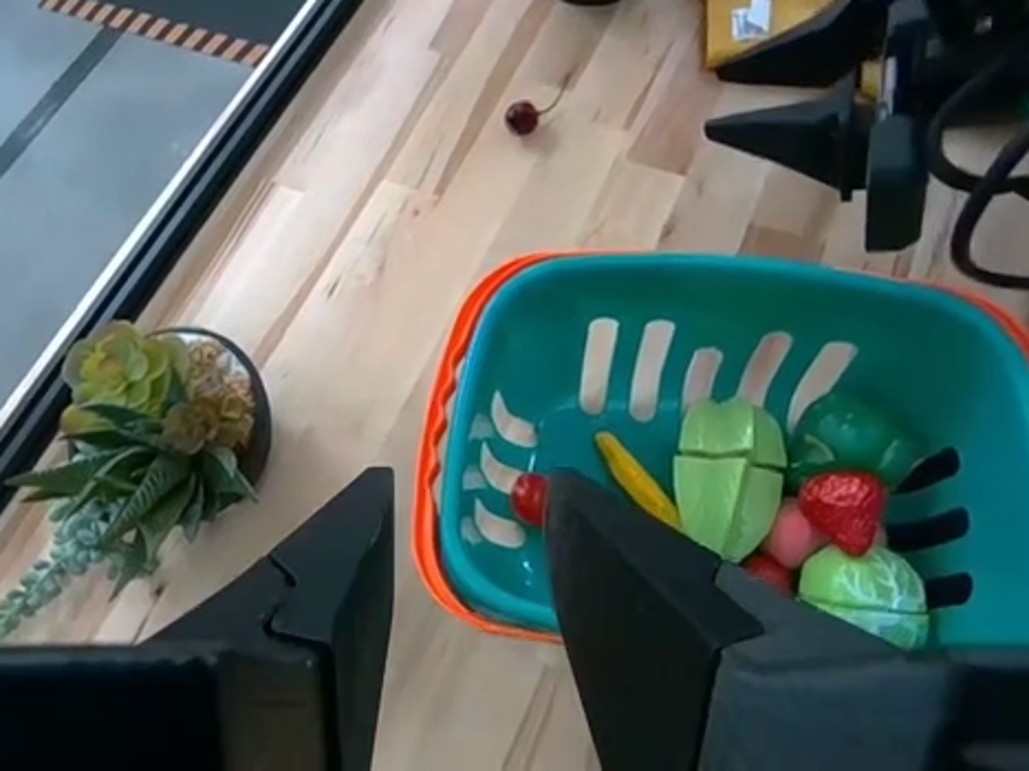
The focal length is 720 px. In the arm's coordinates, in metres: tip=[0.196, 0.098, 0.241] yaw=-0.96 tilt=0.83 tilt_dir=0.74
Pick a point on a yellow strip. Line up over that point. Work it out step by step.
Yellow strip: pixel (640, 479)
Spot straight below the gripper: (519, 668)
Gap right in the picture: about 0.066 m
Gap up in the picture: about 0.086 m
Picture right, in the arm's axes = (cos(yaw), sin(yaw)) = (cos(-0.96), sin(-0.96)) = (0.574, -0.819)
Picture up, in the arm's axes = (-sin(yaw), cos(yaw)) = (0.819, 0.574)
Move = gap right * picture right + gap up * picture up = 0.066 * (0.574, -0.819) + 0.086 * (0.819, 0.574) = (0.108, -0.005) m
New position = tip + move = (0.196, 0.098) + (0.108, -0.005) = (0.304, 0.093) m
Length of the move = sqrt(0.108^2 + (-0.005)^2) = 0.108 m
Lined up before the move (within 0.02 m)? 0.108 >= 0.02, so no
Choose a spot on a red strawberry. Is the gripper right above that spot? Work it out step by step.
Red strawberry: pixel (842, 509)
Spot straight below the gripper: (519, 668)
Gap right in the picture: about 0.139 m
Gap up in the picture: about 0.053 m
Picture right, in the arm's axes = (cos(yaw), sin(yaw)) = (cos(-0.96), sin(-0.96)) = (0.574, -0.819)
Picture up, in the arm's axes = (-sin(yaw), cos(yaw)) = (0.819, 0.574)
Move = gap right * picture right + gap up * picture up = 0.139 * (0.574, -0.819) + 0.053 * (0.819, 0.574) = (0.123, -0.083) m
New position = tip + move = (0.196, 0.098) + (0.123, -0.083) = (0.319, 0.015) m
Length of the move = sqrt(0.123^2 + (-0.083)^2) = 0.148 m
Lined up (within 0.02 m)? 0.148 >= 0.02, so no
